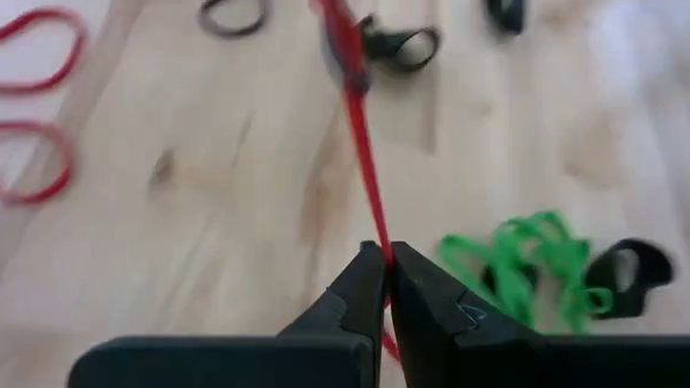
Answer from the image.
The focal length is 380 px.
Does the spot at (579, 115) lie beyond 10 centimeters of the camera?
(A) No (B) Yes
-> B
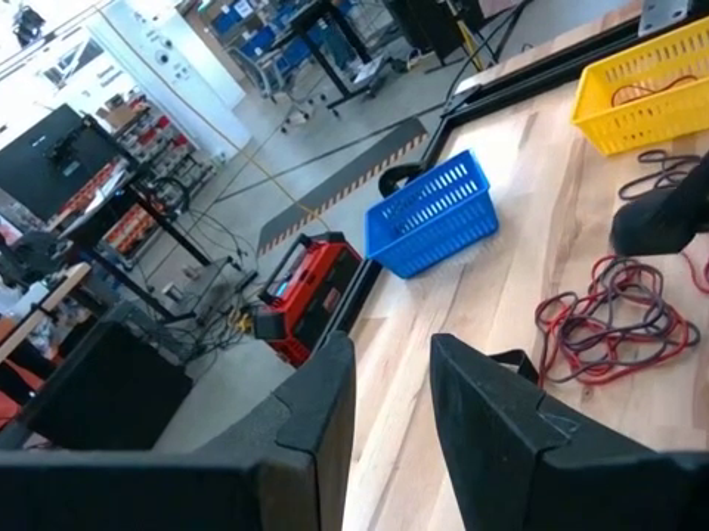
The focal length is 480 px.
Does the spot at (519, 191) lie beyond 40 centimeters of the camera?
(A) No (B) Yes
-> B
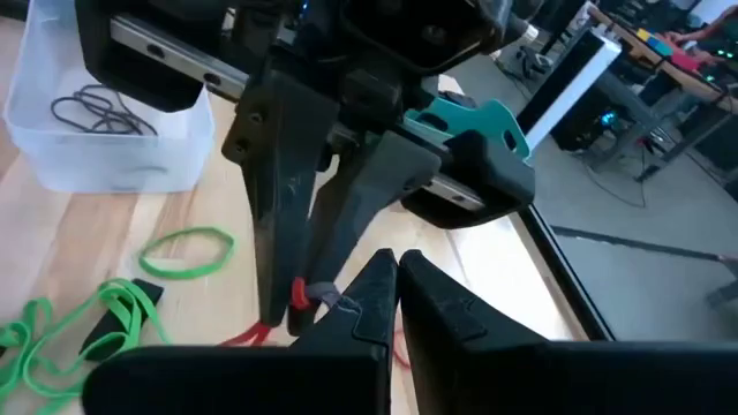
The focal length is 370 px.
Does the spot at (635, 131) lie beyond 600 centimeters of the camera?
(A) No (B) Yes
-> A
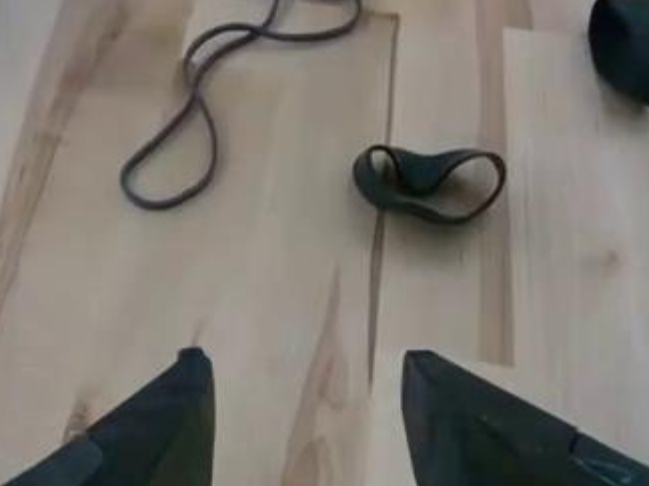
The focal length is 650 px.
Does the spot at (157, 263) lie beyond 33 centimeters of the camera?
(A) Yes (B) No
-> B
